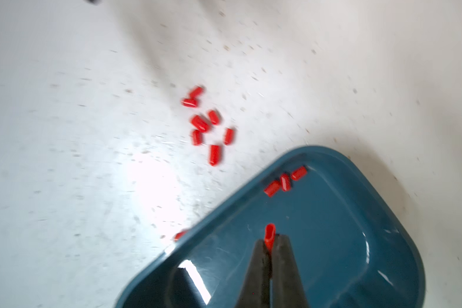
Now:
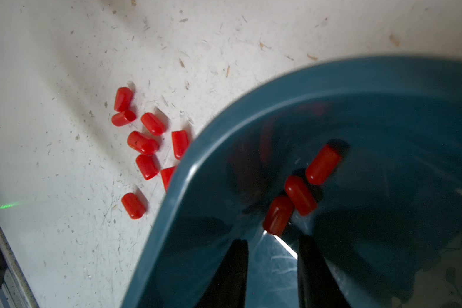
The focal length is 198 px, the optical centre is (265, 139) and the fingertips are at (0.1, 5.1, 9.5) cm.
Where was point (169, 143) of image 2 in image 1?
[218, 132]
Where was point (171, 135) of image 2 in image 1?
[223, 129]
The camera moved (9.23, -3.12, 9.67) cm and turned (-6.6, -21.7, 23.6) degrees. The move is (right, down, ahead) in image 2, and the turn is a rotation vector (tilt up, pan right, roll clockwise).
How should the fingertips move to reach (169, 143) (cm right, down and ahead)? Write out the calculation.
Match in image 1: (218, 132)
Lens distortion: small
Without the rotation = (218, 132) rotated by (6.6, 21.7, -23.6) degrees = (288, 114)
Shift in x = 288 − 169 = 119 px
Pixels from centre = 288 − 265 = 23 px
Depth = (focal length × move right − pixels from centre × move ahead) / shift = (198 × 9.23 − 23 × 9.67) / 119 = (1827.54 − 222.41) / 119 = 1605.13 / 119 = 13.5 cm
Right of the camera = (x − centre x) × depth / focal length = (169 − 265) × 13.5 / 198 = -6.5 cm
Down from the camera = (y − centre y) × depth / focal length = (143 − 139) × 13.5 / 198 = 0.3 cm
Offset = (right, down, depth) − fingertips = (-6.5, 0.3, 13.5) − (0.1, 5.1, 9.5) = (-6.6, -4.8, 4.0) cm
Is that point where the fingertips would close? no
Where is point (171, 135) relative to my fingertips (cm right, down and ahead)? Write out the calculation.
Match in image 1: (223, 129)
Lens distortion: small
Without the rotation = (223, 129) rotated by (6.6, 21.7, -23.6) degrees = (292, 109)
Shift in x = 292 − 171 = 121 px
Pixels from centre = 292 − 265 = 27 px
Depth = (focal length × move right − pixels from centre × move ahead) / shift = (198 × 9.23 − 27 × 9.67) / 121 = (1827.54 − 261.09) / 121 = 1566.45 / 121 = 12.9 cm
Right of the camera = (x − centre x) × depth / focal length = (171 − 265) × 12.9 / 198 = -6.1 cm
Down from the camera = (y − centre y) × depth / focal length = (135 − 139) × 12.9 / 198 = -0.3 cm
Offset = (right, down, depth) − fingertips = (-6.1, -0.3, 12.9) − (0.1, 5.1, 9.5) = (-6.2, -5.4, 3.4) cm
Is that point where the fingertips would close? no
